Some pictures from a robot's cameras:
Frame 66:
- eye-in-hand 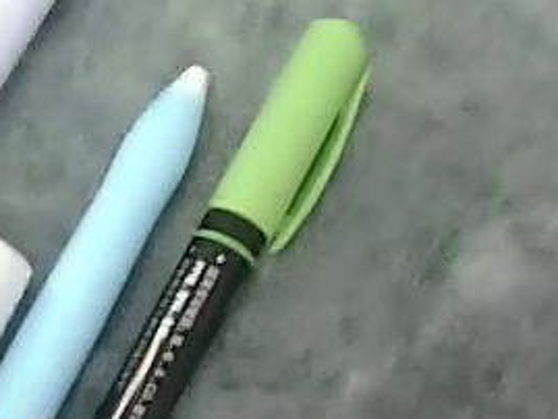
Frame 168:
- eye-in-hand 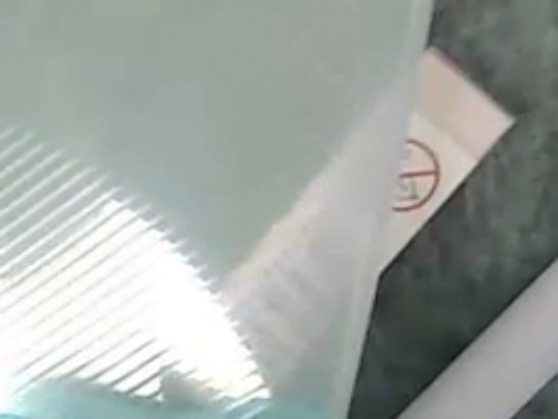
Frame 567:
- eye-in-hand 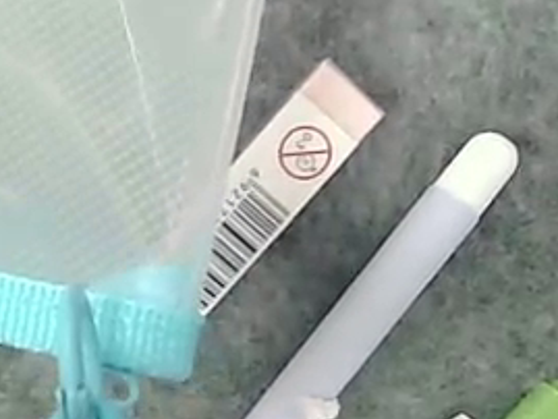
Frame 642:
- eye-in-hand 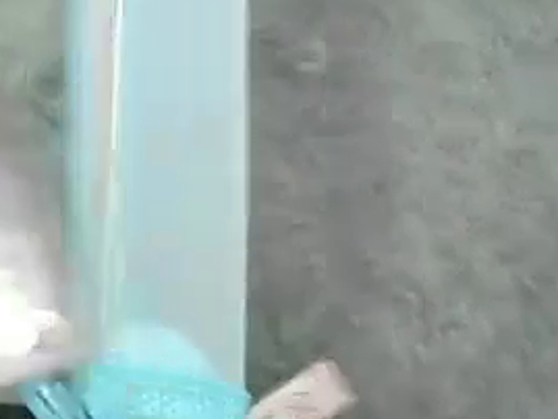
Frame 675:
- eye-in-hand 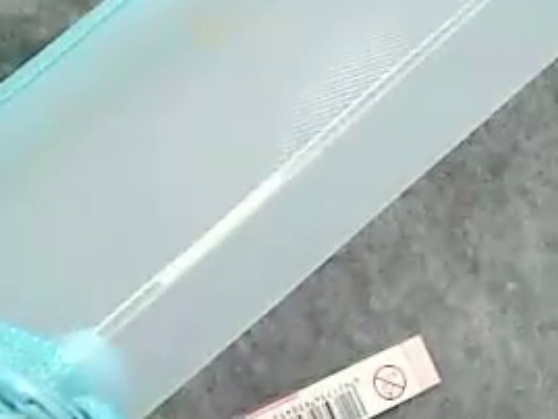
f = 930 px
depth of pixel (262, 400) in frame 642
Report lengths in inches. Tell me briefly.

Approximately 11.7 inches.

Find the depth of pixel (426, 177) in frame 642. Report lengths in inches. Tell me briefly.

13.5 inches, roughly.

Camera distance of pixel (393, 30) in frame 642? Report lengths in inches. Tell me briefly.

Maybe 13.9 inches.

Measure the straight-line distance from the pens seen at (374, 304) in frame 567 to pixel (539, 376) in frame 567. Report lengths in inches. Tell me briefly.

The distance is about 1.7 inches.

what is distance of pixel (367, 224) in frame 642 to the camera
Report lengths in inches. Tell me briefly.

About 13.1 inches.

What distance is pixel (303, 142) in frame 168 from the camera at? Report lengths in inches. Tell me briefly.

About 5.7 inches from the camera.

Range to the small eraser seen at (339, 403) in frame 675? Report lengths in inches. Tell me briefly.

Close to 10.5 inches.

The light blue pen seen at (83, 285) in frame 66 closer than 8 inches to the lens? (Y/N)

Y

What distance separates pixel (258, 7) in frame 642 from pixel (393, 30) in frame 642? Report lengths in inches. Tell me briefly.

My estimate is 2.0 inches.

